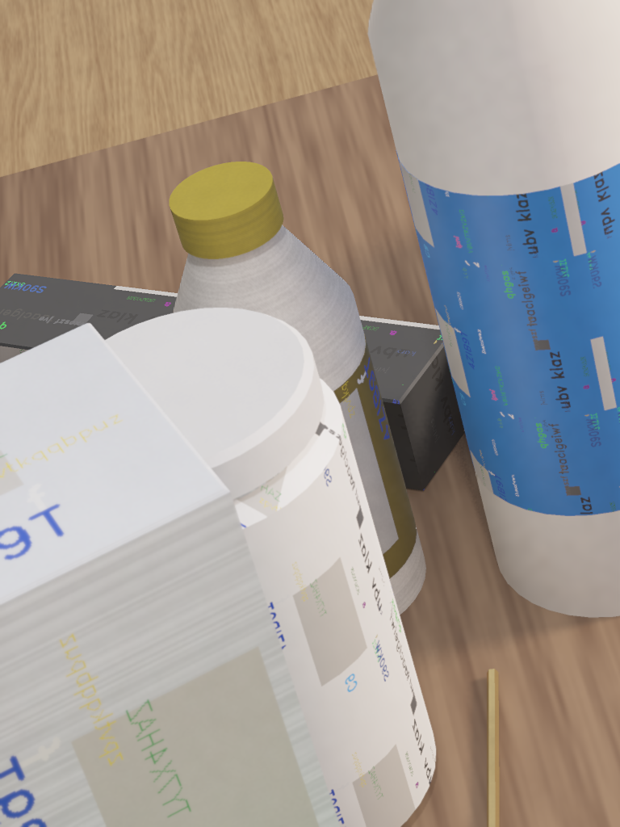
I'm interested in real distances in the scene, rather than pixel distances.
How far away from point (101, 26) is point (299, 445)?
2643 millimetres

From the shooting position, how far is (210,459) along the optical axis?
1.745 ft

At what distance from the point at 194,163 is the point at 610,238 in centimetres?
38.6

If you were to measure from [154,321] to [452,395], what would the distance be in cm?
18.4

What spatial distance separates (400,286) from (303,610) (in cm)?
29.8

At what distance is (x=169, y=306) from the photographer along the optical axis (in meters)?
0.794

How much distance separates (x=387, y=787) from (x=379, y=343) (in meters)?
0.188

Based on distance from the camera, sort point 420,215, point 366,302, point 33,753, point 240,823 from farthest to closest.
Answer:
point 366,302 → point 420,215 → point 240,823 → point 33,753

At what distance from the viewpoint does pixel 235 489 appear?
53.7cm

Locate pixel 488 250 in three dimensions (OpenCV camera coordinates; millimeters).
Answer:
(48, -43, 598)

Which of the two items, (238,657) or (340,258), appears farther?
(340,258)

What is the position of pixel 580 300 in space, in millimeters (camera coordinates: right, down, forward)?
(73, -30, 602)

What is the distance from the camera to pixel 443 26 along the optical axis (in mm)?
564

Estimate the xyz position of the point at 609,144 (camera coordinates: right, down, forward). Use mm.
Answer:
(77, -70, 579)

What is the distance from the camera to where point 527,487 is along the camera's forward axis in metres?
0.648

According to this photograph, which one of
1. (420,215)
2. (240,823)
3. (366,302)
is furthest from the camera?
(366,302)

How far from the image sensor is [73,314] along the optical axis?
805mm

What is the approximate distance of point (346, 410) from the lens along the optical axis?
2.123 ft

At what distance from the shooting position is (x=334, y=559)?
0.562m

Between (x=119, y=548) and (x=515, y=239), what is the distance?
0.739 feet

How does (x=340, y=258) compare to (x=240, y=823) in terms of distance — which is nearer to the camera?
(x=240, y=823)

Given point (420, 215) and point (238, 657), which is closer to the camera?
point (238, 657)

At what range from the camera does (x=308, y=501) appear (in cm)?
54.8
